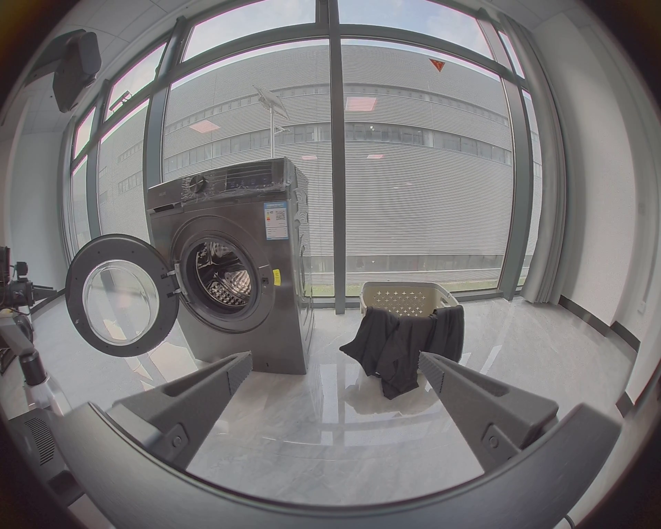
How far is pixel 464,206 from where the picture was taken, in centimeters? Around 108.5 centimeters.
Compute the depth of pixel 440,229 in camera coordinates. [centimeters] Around 114.4 centimeters.
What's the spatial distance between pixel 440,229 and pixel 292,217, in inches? Around 43.1 inches.
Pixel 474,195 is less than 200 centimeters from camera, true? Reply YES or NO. YES.
